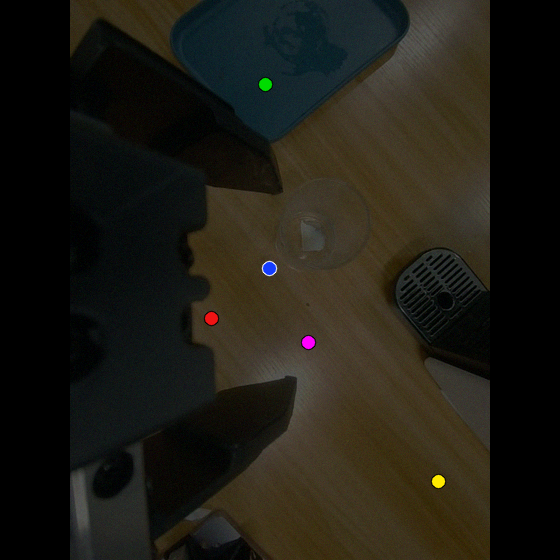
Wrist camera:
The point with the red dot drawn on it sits 278 millimetres from the camera.
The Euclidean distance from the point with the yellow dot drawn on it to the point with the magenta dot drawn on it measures 217 millimetres.
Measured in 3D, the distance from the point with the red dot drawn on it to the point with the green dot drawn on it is 259 millimetres.
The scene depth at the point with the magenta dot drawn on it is 281 millimetres.
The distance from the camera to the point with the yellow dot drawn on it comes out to 285 millimetres.
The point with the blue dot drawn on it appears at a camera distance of 281 millimetres.
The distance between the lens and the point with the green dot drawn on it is 280 millimetres.
